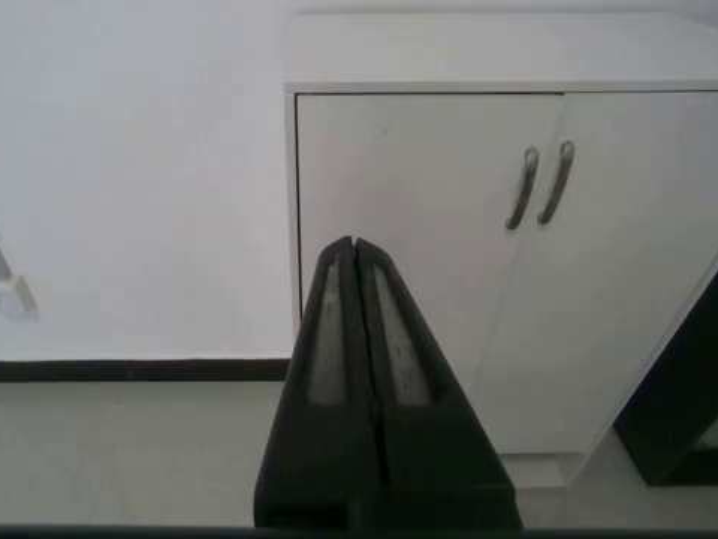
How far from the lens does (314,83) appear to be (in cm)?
40.5

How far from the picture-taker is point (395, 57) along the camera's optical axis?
469 millimetres

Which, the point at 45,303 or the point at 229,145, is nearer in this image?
the point at 229,145

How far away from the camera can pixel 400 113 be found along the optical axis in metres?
0.432

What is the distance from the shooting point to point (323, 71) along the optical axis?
16.97 inches

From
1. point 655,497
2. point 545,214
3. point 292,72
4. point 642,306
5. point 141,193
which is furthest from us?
point 655,497

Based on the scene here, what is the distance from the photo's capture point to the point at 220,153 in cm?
73.1

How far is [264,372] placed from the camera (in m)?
1.038

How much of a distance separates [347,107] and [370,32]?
18.1 centimetres

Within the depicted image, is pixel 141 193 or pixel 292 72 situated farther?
pixel 141 193

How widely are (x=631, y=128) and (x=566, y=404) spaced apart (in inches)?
17.27

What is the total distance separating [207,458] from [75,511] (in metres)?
0.243

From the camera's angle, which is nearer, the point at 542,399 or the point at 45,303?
the point at 542,399

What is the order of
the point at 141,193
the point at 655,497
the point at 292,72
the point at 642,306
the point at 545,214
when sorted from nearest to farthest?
the point at 292,72
the point at 545,214
the point at 642,306
the point at 141,193
the point at 655,497

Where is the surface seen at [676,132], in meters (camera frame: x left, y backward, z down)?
(-0.291, -0.481, -0.126)

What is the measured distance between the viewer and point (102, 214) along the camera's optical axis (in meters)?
0.776

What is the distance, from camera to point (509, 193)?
0.499 m

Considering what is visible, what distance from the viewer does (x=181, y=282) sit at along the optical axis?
0.880 m

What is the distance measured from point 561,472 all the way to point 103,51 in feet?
3.337

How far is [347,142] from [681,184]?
341 millimetres

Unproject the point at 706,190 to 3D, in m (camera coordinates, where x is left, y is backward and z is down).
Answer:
(-0.349, -0.529, -0.079)

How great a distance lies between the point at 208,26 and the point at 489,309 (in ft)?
1.654

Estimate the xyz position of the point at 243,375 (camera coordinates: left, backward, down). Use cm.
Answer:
(25.1, -103.9, 22.7)
